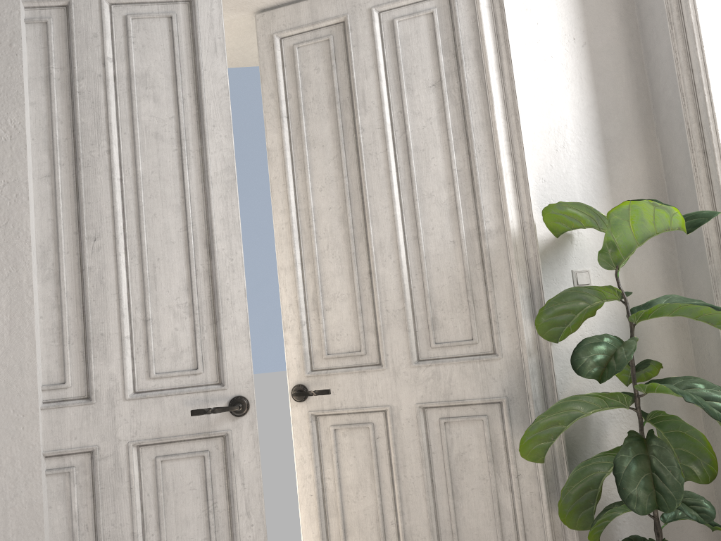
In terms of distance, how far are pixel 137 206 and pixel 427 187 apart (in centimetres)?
120

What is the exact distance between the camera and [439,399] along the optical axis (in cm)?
261

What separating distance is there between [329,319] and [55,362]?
112 cm

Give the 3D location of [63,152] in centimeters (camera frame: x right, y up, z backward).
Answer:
(-118, 49, -247)

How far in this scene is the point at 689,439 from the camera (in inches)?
86.6

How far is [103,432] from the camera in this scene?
234 centimetres

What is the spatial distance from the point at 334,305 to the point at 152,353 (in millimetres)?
809

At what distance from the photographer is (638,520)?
2474 mm

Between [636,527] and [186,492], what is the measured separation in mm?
1762

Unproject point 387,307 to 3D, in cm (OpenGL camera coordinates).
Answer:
(12, -14, -270)

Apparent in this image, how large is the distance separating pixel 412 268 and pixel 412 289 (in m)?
0.09

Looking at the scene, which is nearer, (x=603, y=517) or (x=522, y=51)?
(x=603, y=517)

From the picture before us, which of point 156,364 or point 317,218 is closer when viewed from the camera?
point 156,364

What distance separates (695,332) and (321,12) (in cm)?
216

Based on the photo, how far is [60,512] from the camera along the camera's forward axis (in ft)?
7.57

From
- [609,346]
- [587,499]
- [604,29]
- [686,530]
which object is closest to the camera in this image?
[609,346]

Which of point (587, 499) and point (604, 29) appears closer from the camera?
point (587, 499)

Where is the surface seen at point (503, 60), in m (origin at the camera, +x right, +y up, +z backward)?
(0.60, 0.91, -2.63)

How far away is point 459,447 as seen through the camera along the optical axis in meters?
2.59

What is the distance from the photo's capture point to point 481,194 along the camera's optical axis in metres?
2.62

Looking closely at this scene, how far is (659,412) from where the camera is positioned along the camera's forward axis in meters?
2.15

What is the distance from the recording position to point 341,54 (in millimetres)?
2882

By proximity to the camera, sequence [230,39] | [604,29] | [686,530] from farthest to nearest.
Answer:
[230,39], [604,29], [686,530]
